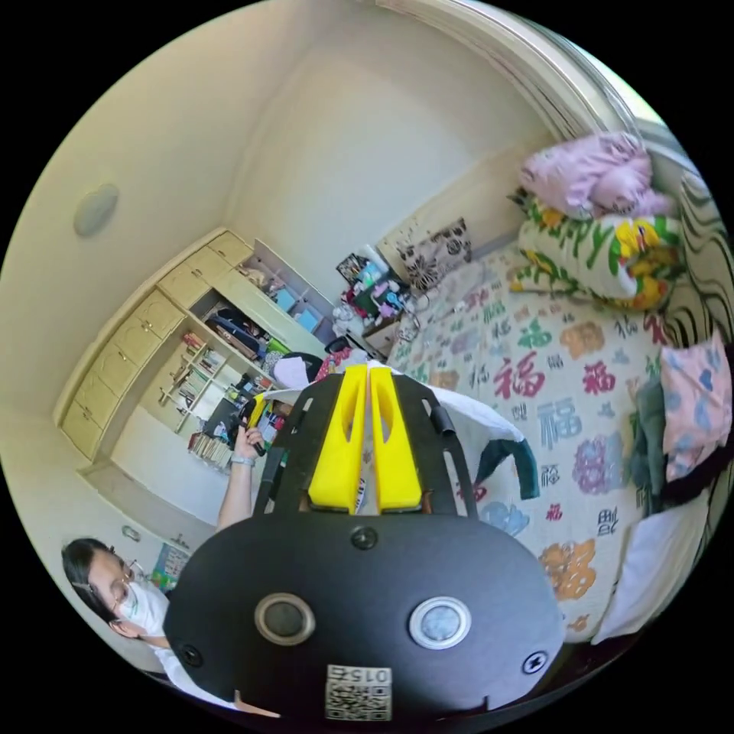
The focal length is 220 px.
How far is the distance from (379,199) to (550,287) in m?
1.687

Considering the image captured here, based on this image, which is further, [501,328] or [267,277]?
[267,277]

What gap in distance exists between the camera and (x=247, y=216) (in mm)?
2232

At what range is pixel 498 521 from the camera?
46.0 cm

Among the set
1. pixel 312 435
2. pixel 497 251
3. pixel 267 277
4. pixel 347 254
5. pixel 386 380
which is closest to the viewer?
pixel 312 435

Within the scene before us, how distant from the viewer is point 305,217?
205.2 cm

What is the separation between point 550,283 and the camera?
773 mm

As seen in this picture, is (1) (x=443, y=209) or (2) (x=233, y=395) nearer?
(1) (x=443, y=209)

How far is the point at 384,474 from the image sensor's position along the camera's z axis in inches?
2.53

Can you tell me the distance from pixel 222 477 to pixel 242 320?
2111 mm

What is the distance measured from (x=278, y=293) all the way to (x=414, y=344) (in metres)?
2.369

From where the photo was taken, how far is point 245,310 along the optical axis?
239.6cm

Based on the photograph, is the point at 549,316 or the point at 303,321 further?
the point at 303,321

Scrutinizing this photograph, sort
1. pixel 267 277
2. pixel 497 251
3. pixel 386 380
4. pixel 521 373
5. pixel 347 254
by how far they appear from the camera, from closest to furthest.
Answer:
pixel 386 380, pixel 521 373, pixel 497 251, pixel 347 254, pixel 267 277

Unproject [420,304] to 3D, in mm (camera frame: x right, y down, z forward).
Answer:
(438, -535, 1653)

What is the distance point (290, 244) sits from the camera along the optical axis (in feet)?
7.921

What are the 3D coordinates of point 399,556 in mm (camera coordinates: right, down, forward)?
(8, 44, 40)

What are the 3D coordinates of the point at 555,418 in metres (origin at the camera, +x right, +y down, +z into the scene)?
(0.602, 0.149, 0.516)

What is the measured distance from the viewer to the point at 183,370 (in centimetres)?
216.9

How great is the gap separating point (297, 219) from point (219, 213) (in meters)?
1.301

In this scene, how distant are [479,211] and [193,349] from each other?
3483 millimetres

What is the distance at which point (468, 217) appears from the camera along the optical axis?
138.7cm

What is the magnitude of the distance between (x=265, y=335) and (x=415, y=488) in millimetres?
3041
